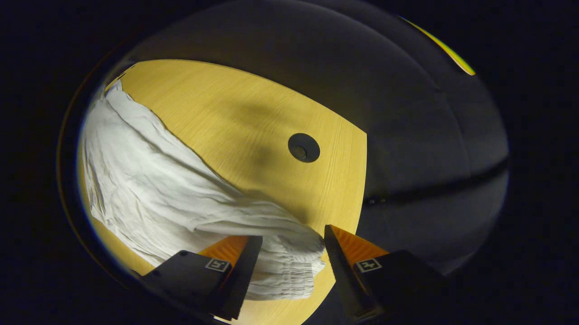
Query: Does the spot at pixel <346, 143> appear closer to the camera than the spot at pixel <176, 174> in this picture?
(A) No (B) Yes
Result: A
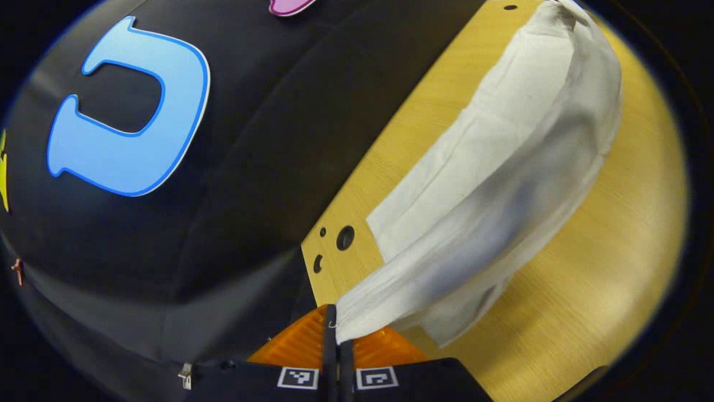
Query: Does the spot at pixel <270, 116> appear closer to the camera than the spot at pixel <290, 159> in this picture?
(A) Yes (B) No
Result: A
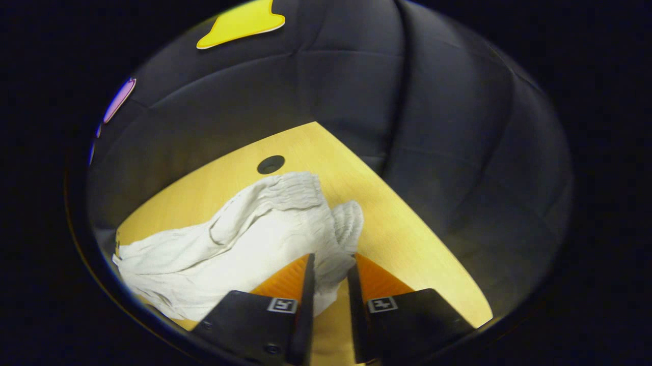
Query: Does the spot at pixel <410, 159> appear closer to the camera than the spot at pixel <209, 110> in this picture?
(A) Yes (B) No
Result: B
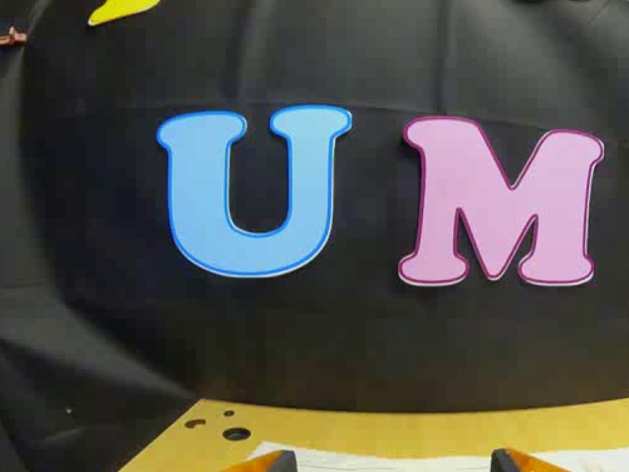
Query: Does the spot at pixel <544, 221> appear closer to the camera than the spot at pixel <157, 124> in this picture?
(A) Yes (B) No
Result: A
